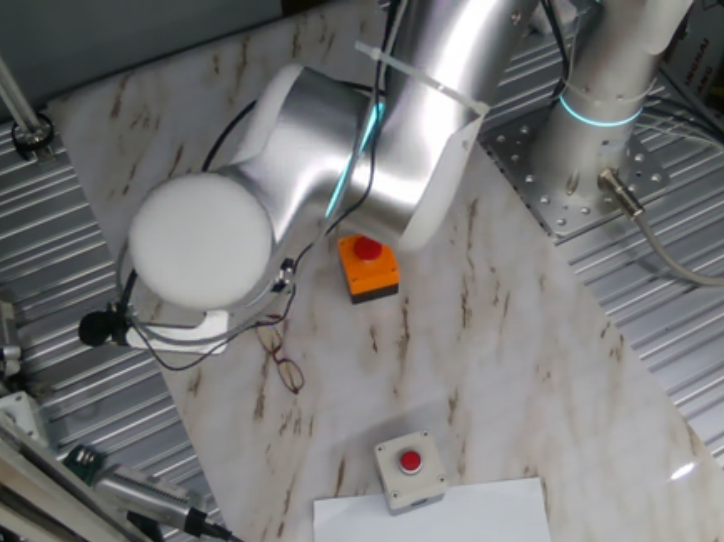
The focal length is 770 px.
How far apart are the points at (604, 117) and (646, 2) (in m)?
0.206
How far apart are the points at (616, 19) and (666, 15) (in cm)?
6.1
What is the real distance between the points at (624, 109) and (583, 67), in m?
0.090
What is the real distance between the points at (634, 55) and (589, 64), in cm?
6.2
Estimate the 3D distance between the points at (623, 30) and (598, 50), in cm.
5.0
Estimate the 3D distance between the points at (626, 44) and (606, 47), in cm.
2.8
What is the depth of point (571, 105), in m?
1.085
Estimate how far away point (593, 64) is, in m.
1.007
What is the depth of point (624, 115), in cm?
107.7
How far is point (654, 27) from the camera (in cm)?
91.7
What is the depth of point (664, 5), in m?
0.883
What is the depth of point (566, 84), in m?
1.074
